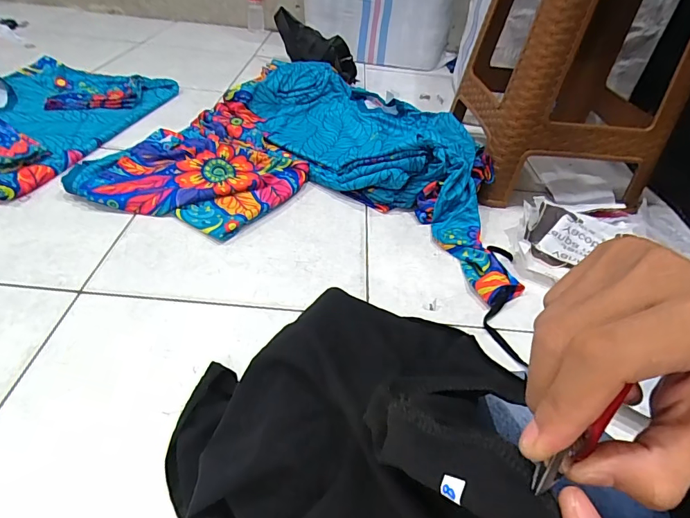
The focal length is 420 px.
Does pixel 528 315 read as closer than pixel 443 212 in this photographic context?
Yes

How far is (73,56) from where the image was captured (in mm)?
1342

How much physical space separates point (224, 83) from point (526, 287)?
1.040 m

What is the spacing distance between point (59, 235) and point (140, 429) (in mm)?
380

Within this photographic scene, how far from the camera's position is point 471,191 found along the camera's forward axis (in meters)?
0.784

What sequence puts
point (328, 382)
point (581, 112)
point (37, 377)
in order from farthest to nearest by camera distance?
point (581, 112)
point (37, 377)
point (328, 382)

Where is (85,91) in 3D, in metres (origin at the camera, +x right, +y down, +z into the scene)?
(-0.631, -0.407, 1.011)

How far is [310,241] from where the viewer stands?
27.31 inches

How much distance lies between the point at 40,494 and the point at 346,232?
515 millimetres

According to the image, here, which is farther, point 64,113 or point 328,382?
point 64,113

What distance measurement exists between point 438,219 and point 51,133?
810mm

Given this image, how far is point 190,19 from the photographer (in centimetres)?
165.5

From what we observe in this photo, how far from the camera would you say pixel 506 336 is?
1.932ft

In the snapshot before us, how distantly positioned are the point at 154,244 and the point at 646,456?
657mm

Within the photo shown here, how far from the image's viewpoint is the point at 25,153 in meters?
0.766

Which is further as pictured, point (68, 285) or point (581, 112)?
point (581, 112)

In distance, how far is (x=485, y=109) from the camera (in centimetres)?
84.4

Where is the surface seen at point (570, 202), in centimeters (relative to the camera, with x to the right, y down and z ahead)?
(46.2, -11.6, 85.2)

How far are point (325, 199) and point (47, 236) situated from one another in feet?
1.501

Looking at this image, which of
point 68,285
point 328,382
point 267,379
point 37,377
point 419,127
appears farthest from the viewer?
point 419,127

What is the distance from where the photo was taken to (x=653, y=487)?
15.0 centimetres

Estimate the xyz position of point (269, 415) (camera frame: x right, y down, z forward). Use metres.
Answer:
(-0.057, 0.118, 0.313)

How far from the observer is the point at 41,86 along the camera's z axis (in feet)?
3.331
